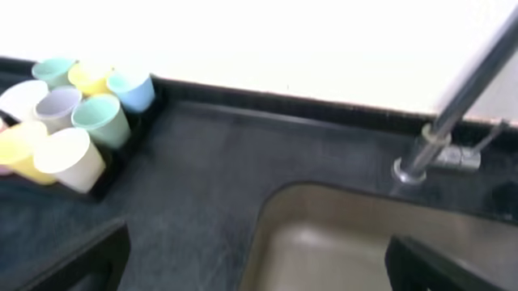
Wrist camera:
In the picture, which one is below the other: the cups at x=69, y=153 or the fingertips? the fingertips
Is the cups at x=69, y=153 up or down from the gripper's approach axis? down
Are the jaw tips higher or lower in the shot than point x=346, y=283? higher
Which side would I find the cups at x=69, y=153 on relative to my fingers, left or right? left
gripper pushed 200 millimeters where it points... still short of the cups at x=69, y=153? yes
